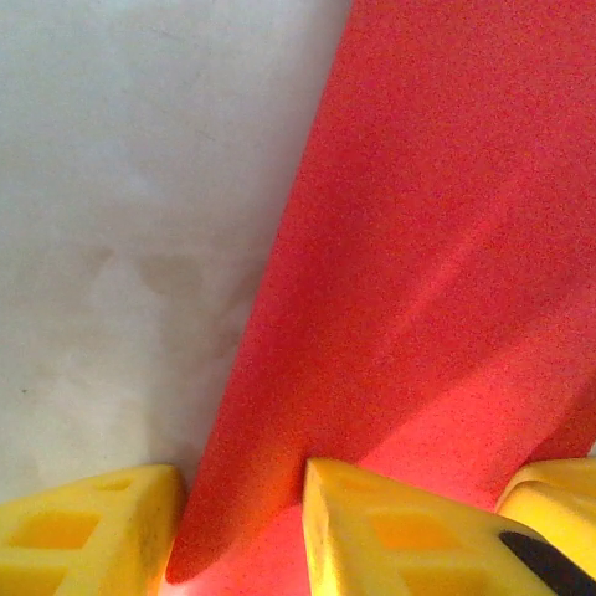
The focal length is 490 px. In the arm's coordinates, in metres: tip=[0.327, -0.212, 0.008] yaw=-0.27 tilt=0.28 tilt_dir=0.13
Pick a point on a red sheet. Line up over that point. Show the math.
Red sheet: at (437, 342)
Going straight down, the gripper lands at: (233, 480)
Offset right in the picture ≈ 0.038 m
Offset up in the picture ≈ 0.027 m
Picture right, in the arm's axes = (cos(yaw), sin(yaw)) = (cos(-0.27), sin(-0.27)) = (0.964, -0.267)
Picture up, in the arm's axes = (-sin(yaw), cos(yaw)) = (0.267, 0.964)
Move = offset right * picture right + offset up * picture up = 0.038 * (0.964, -0.267) + 0.027 * (0.267, 0.964) = (0.044, 0.016) m
New position = tip + move = (0.327, -0.212) + (0.044, 0.016) = (0.371, -0.196) m
Length of the move = sqrt(0.044^2 + 0.016^2) = 0.047 m
Lined up to begin with (within 0.02 m)? 0.047 >= 0.02, so no
